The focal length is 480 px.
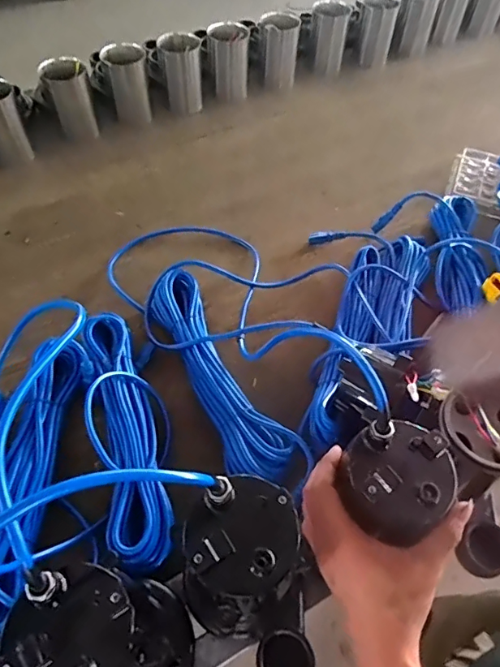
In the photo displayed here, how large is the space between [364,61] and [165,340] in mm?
964

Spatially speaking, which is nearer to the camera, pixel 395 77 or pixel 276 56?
pixel 276 56

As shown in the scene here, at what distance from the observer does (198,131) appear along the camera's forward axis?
1.043 meters

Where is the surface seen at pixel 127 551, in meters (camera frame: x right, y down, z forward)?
(-0.130, 0.231, 0.511)

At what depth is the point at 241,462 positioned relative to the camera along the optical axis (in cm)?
58.0

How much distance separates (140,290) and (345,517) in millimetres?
531

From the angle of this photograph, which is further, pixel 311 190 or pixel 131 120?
pixel 131 120

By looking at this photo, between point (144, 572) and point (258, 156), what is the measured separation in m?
0.831

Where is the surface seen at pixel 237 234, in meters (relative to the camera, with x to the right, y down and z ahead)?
(-0.022, -0.175, 0.855)

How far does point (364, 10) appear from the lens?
1171 millimetres

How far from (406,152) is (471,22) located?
588 millimetres

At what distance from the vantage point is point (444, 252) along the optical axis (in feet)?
2.488

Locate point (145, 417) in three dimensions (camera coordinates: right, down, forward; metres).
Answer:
(-0.133, 0.107, 0.617)

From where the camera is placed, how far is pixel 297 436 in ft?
1.945

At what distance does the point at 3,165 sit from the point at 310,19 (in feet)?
2.688

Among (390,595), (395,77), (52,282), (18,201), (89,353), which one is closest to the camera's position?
(390,595)

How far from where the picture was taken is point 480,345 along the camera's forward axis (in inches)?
7.18

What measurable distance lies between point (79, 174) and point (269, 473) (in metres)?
0.707

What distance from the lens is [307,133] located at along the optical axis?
1.091 metres

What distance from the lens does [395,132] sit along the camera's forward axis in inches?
43.90

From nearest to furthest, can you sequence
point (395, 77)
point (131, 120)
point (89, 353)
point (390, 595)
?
1. point (390, 595)
2. point (89, 353)
3. point (131, 120)
4. point (395, 77)

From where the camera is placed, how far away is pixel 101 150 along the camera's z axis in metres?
0.993
